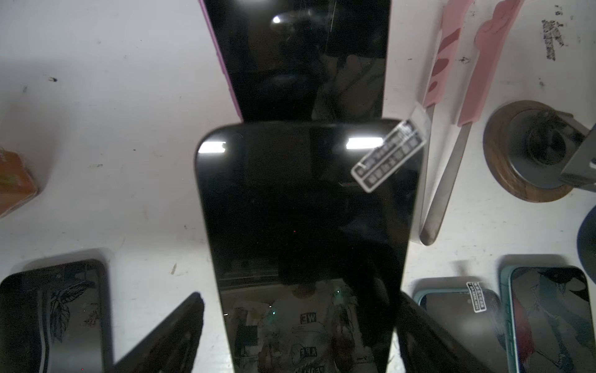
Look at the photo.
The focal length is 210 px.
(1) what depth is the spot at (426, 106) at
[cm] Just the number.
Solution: 19.3
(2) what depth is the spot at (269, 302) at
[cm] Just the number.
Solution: 7.7
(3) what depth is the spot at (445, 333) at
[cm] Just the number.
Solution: 7.0
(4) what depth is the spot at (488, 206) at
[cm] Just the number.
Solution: 19.5
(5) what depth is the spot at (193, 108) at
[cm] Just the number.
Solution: 19.1
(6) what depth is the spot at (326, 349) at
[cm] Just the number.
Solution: 8.6
